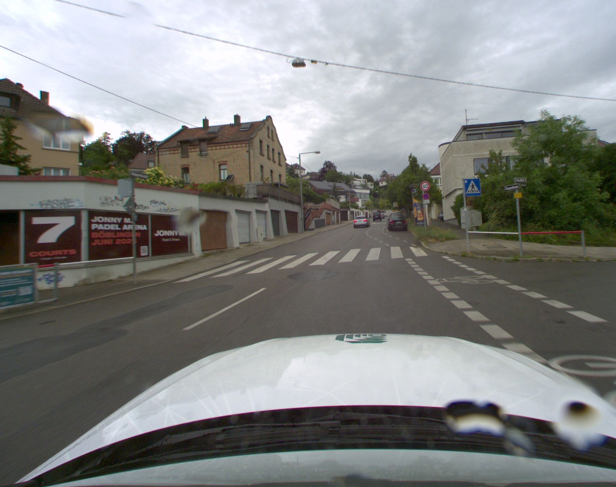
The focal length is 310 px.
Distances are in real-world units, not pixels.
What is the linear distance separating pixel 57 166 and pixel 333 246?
81.7ft

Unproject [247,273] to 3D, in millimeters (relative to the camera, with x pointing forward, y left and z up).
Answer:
(11326, 1971, -974)

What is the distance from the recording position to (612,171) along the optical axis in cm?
1620

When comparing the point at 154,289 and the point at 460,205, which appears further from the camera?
the point at 460,205

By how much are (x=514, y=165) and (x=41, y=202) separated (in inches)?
883

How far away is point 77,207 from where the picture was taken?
37.5 ft

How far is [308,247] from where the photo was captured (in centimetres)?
1847

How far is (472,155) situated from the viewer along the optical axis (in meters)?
25.3

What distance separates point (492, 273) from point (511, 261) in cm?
350

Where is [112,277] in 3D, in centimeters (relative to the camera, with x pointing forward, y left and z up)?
(1245, 676, -113)

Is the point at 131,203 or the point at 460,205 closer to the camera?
the point at 131,203

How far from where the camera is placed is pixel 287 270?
10.7 metres

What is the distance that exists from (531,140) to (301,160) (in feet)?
77.4

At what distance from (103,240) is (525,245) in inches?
665

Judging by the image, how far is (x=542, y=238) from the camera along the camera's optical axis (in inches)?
519

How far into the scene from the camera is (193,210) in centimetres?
1684

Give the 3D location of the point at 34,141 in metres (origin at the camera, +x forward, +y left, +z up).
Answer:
(27.67, 21.13, 8.05)

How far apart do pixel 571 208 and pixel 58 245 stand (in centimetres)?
2069

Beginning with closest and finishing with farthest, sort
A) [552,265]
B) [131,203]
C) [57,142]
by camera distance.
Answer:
[552,265] < [131,203] < [57,142]

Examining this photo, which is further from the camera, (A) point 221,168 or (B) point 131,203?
(A) point 221,168

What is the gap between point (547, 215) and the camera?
14297mm

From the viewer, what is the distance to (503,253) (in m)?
11.4

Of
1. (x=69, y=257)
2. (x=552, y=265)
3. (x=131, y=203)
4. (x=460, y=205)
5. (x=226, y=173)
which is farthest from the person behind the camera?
(x=226, y=173)
